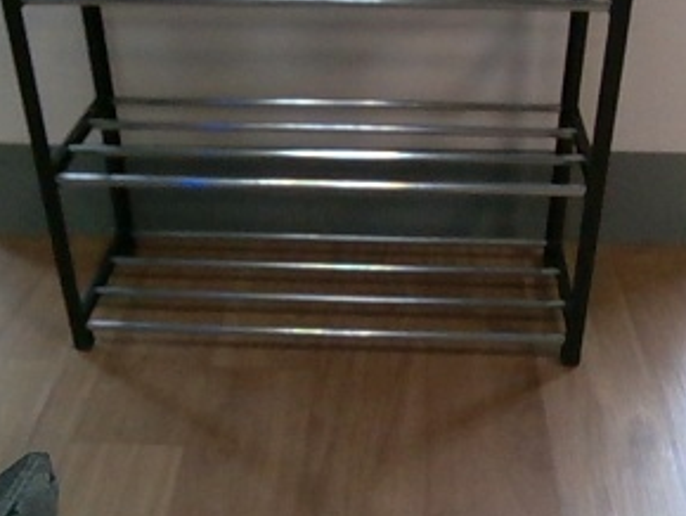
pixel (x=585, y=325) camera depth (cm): 99
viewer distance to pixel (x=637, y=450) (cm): 82
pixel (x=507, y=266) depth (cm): 109
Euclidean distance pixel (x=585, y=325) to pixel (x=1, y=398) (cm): 59
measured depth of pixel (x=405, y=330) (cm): 98
